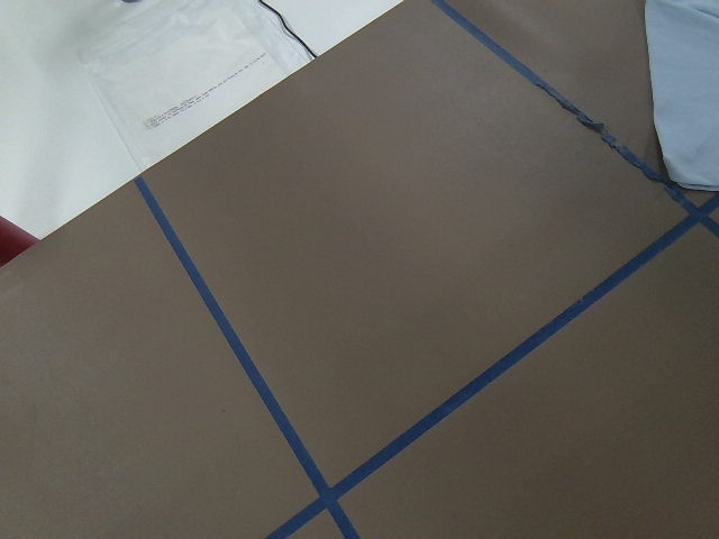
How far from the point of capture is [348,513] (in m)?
0.42

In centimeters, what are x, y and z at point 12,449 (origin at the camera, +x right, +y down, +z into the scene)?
(-32.4, 16.5, 48.5)

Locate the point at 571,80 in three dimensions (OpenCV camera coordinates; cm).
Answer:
(21.8, -19.9, 54.0)

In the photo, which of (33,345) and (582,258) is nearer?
(582,258)

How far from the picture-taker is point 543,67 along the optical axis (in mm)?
552

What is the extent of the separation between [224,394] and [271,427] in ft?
0.18

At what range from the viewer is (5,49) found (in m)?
0.88

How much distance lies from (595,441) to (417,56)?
43.3 cm

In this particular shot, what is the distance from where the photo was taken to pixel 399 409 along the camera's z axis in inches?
17.39

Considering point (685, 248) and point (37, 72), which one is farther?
point (37, 72)

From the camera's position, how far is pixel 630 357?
1.399 ft

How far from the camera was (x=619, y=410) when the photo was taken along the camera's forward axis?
0.41 meters

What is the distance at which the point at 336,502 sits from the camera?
1.384 feet

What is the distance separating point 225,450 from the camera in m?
0.45

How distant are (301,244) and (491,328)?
0.654ft

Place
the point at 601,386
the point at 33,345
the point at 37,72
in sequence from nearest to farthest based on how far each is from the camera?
1. the point at 601,386
2. the point at 33,345
3. the point at 37,72

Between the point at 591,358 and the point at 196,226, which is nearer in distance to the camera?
the point at 591,358

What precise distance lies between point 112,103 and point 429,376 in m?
0.65

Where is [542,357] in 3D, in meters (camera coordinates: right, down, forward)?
(0.153, 0.071, 0.439)

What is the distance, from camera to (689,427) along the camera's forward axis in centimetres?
40.0

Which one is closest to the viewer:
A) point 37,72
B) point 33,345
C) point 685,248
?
point 685,248

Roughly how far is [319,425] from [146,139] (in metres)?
0.52

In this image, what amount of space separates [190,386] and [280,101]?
32.8 centimetres
